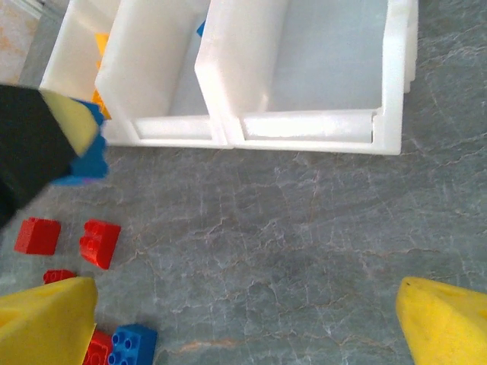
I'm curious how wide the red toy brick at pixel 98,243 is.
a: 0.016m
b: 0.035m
b
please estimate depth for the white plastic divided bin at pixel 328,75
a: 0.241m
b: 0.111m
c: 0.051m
a
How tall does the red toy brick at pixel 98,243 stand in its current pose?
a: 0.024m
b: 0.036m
a
